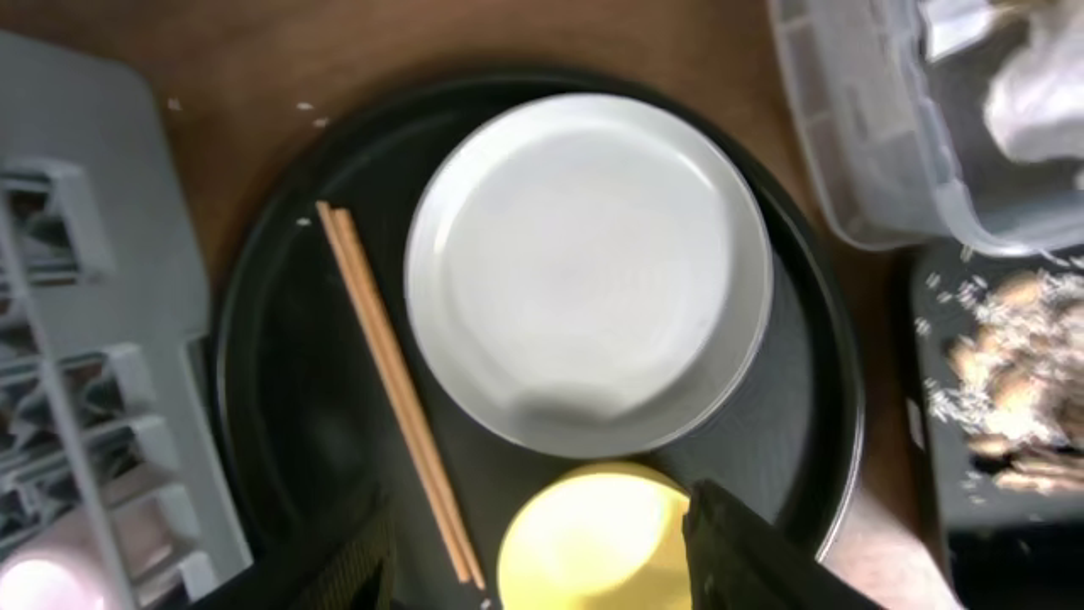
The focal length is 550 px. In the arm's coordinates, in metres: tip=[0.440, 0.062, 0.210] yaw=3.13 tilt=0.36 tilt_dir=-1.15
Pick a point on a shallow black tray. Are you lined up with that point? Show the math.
Shallow black tray: pixel (307, 422)
Going straight down, the gripper lands at: (599, 327)
Offset right in the picture ≈ -0.180 m
Offset up in the picture ≈ -0.065 m
Picture right, in the arm's axes = (cos(yaw), sin(yaw)) = (cos(3.13), sin(3.13)) = (-1.000, 0.012)
Picture up, in the arm's axes = (-sin(yaw), cos(yaw)) = (-0.012, -1.000)
Move = offset right * picture right + offset up * picture up = -0.180 * (-1.000, 0.012) + (-0.065) * (-0.012, -1.000) = (0.181, 0.063) m
New position = tip + move = (0.440, 0.062) + (0.181, 0.063) = (0.621, 0.125) m
Distance to move = sqrt(0.181^2 + 0.063^2) = 0.192 m
Lined up (within 0.02 m)? 0.192 >= 0.02, so no
